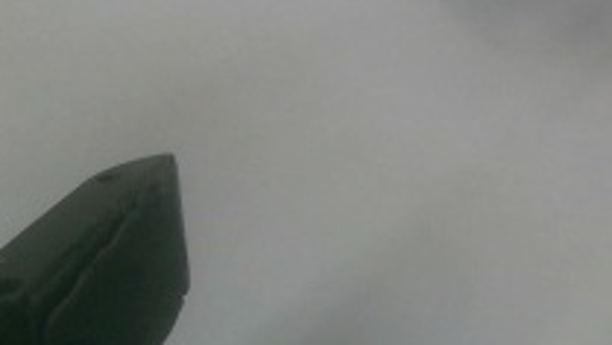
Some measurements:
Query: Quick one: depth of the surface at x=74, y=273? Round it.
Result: 7 centimetres
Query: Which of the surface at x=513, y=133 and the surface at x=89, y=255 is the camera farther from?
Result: the surface at x=513, y=133
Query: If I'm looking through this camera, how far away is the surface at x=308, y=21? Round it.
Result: 21 centimetres
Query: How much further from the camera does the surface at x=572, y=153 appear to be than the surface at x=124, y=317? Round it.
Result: 11 centimetres
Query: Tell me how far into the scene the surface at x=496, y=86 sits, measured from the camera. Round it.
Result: 20 centimetres
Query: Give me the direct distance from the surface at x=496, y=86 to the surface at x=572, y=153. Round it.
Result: 3 centimetres
